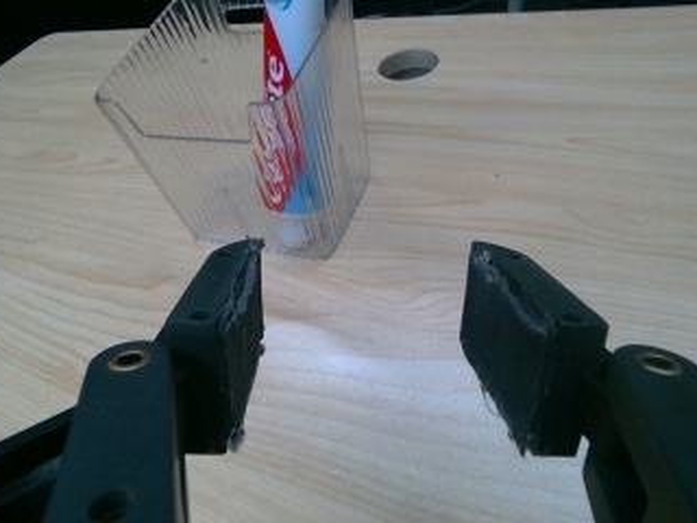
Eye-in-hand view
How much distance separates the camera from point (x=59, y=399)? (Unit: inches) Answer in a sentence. The distance from the camera to point (x=59, y=399) is 9.5 in.
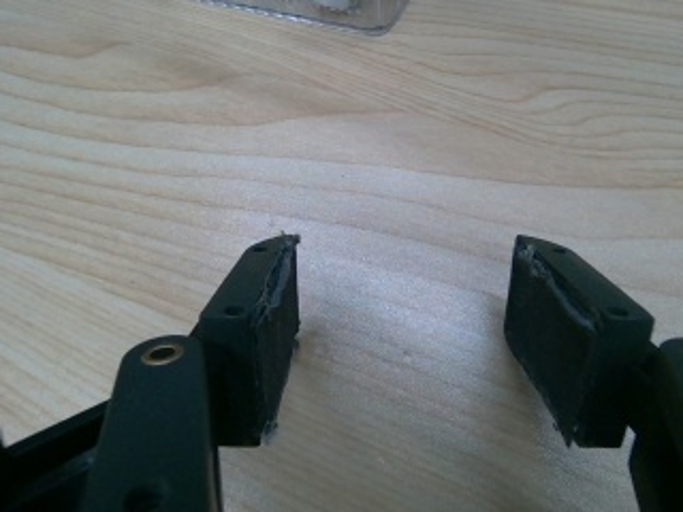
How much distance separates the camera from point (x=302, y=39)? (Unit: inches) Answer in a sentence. The distance from the camera to point (x=302, y=39) is 6.5 in.
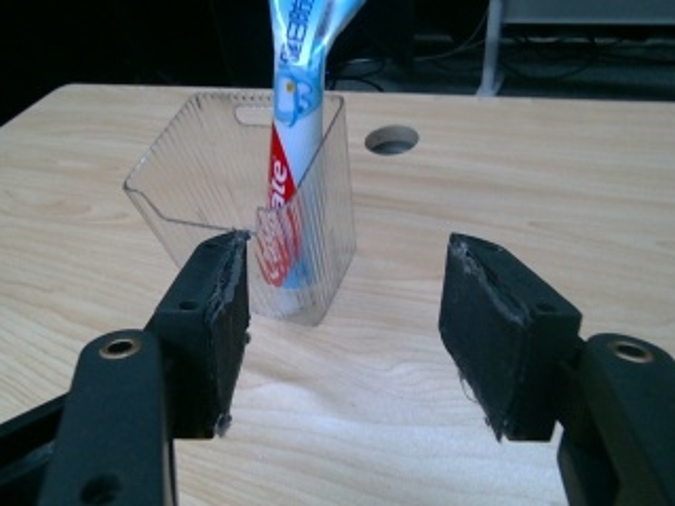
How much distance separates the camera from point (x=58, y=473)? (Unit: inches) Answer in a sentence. The distance from the camera to point (x=58, y=473) is 1.9 in.
